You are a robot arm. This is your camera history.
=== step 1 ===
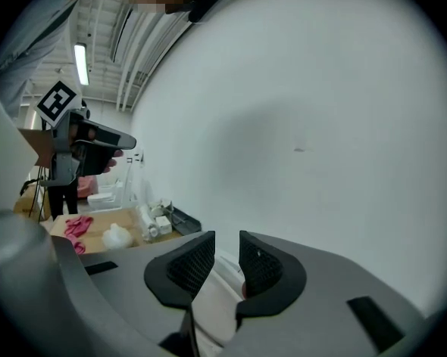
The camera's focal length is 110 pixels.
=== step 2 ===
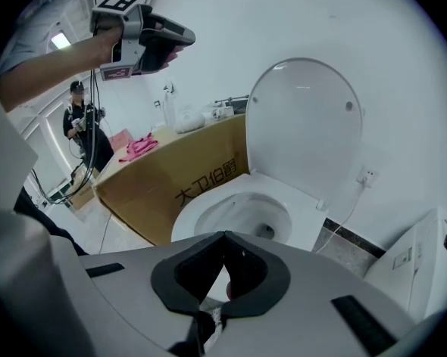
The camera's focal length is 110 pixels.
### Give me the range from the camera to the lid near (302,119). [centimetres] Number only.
25.4

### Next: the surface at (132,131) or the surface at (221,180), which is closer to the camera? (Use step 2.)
surface at (221,180)

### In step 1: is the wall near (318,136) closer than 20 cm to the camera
no

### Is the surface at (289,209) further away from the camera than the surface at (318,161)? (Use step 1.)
yes

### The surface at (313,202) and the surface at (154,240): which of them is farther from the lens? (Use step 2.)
surface at (154,240)

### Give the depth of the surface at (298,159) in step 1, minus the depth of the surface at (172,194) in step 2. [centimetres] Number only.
-14.8

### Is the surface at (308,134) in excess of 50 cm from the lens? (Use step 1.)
no

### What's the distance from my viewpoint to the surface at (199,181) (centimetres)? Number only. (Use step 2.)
48.9

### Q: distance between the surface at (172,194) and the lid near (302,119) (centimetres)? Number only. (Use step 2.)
50.1

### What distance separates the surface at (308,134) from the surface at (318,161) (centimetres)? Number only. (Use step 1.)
8.0

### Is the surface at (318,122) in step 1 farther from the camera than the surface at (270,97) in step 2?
no

